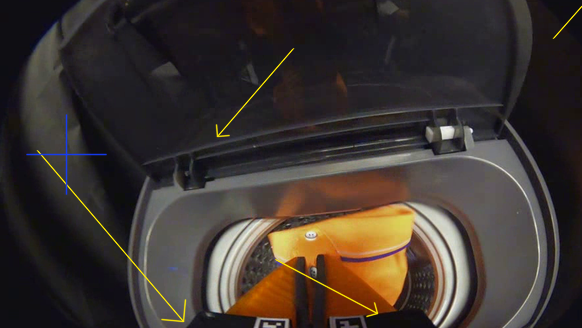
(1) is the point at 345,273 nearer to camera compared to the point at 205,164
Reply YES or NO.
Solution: YES
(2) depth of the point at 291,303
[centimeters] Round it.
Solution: The depth at the point at 291,303 is 8 cm.
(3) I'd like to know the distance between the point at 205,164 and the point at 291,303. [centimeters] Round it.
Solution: From the point at 205,164 to the point at 291,303 it is 16 cm.
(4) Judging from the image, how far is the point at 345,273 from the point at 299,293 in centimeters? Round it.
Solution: Measured point to point, the point at 345,273 and the point at 299,293 are 3 cm apart.
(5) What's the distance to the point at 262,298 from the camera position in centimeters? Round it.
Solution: The point at 262,298 has a depth from the camera of 8 cm.
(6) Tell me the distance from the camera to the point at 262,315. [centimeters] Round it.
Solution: The point at 262,315 has a depth from the camera of 7 cm.
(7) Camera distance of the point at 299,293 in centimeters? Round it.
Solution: The camera is separated from the point at 299,293 by 9 cm.
